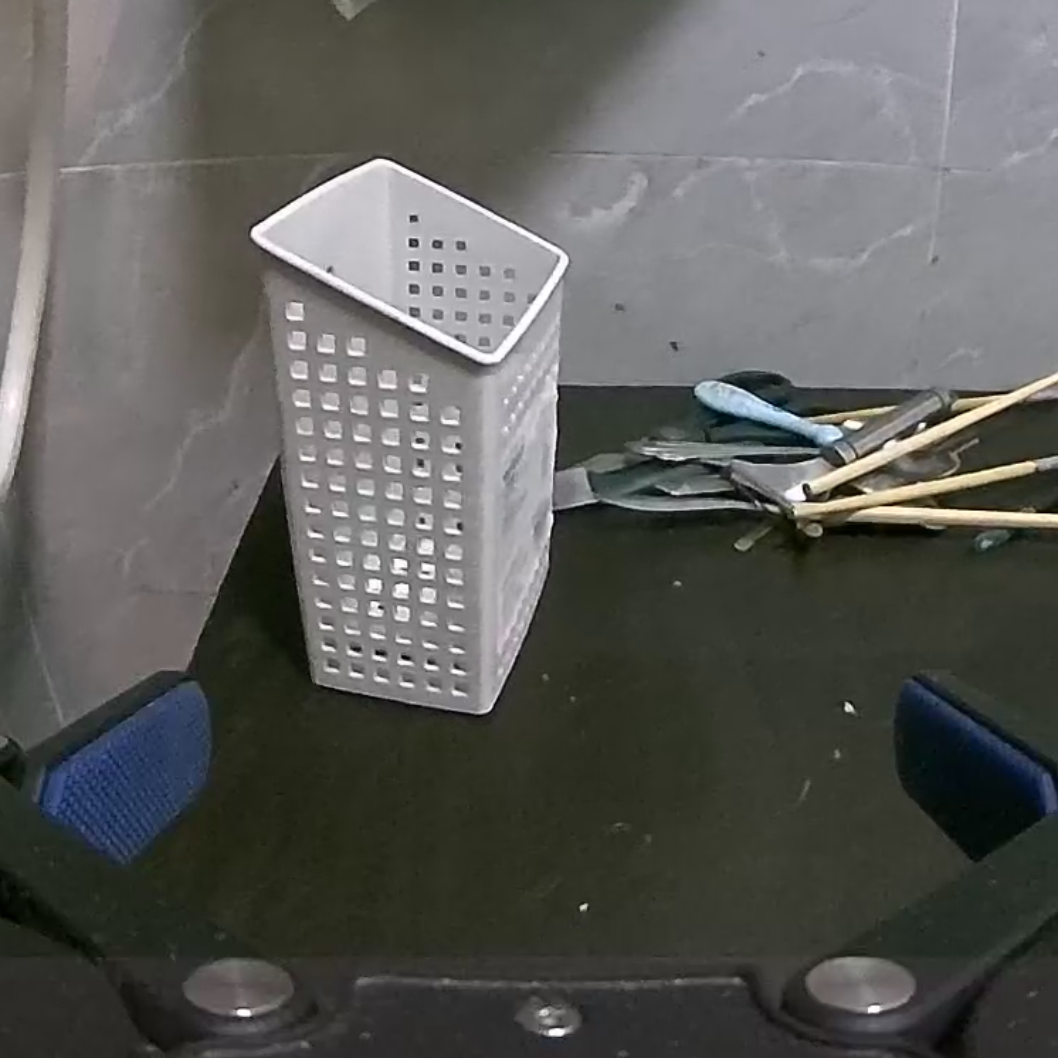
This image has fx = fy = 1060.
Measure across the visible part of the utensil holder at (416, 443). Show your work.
Real span ≈ 20.1 cm
Edges: (383, 699), (415, 173)
Span in the image = sqrt((415 - 383)^2 + (699 - 173)^2) = 527 px
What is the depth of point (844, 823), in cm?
32.2
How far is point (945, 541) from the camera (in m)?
0.482
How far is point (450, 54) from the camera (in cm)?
55.7
